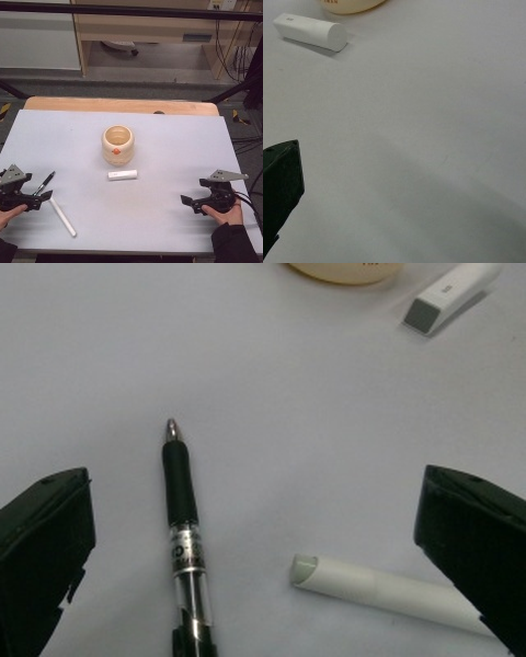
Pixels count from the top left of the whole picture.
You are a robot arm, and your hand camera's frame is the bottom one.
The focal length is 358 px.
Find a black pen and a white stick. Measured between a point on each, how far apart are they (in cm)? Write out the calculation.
Black pen: pixel (184, 534), depth ≈ 13.3 cm
White stick: pixel (382, 590), depth ≈ 12.6 cm
Gap across the image ≈ 7.3 cm
Depth gap = 13.3 − 12.6 = 0.7 cm
Distance = √(gap across the image² + depth gap²) = √(7.3² + 0.7²) = 7.3 cm
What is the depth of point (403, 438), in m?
0.178
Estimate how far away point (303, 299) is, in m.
0.243
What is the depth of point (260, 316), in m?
0.229
